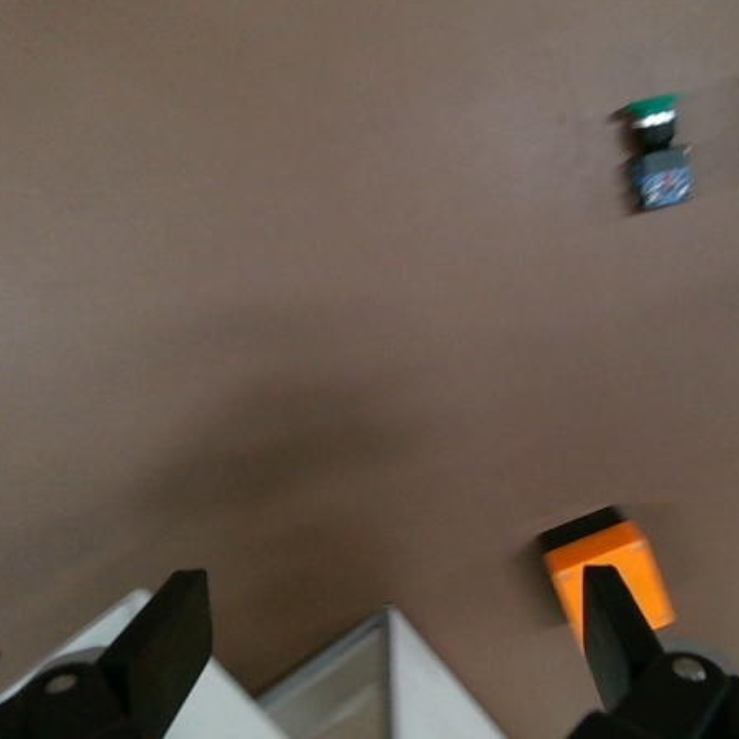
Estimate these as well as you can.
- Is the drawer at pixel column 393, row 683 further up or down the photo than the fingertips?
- Down
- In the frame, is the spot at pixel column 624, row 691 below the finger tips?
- Yes
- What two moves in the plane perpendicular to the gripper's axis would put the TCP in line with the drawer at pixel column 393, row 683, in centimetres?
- Left 1.9 centimetres, down 20.9 centimetres
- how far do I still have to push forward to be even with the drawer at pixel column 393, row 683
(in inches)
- 10.2 inches
